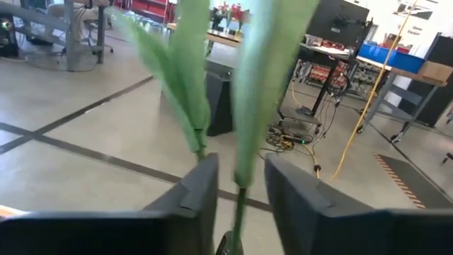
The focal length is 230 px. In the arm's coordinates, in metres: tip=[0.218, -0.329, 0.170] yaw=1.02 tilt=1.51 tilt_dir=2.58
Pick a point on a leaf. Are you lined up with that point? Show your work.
Leaf: pixel (262, 55)
Spot straight below the gripper: (247, 164)
Gap right in the picture ≈ -0.008 m (as if seen from straight overhead; perspective puts the point's pixel right of the landing spot)
Gap up in the picture ≈ 0.002 m
Picture right, in the arm's axes = (cos(yaw), sin(yaw)) = (cos(1.02), sin(1.02)) = (0.523, 0.852)
Picture up, in the arm's axes = (-sin(yaw), cos(yaw)) = (-0.852, 0.523)
Move = gap right · picture right + gap up · picture up = -0.008 · (0.523, 0.852) + 0.002 · (-0.852, 0.523) = (-0.006, -0.006) m
Target = tip + move = (0.218, -0.329) + (-0.006, -0.006) = (0.212, -0.335) m
Distance to move = √((-0.006)² + (-0.006)²) = 0.008 m
Lined up (within 0.02 m)? 0.008 < 0.02, so yes
